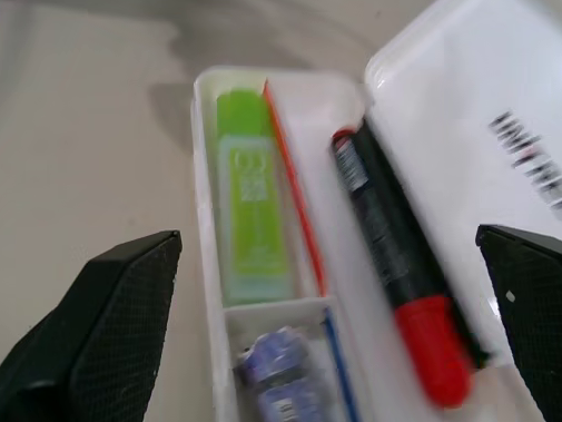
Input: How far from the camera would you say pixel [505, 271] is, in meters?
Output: 0.089
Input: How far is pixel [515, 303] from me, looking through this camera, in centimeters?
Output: 8.5
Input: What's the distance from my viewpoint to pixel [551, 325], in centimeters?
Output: 7.4
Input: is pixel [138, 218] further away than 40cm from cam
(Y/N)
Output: N
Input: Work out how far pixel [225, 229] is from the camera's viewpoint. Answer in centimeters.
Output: 16.8
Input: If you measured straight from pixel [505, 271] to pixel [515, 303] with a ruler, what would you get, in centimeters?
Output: 0.7
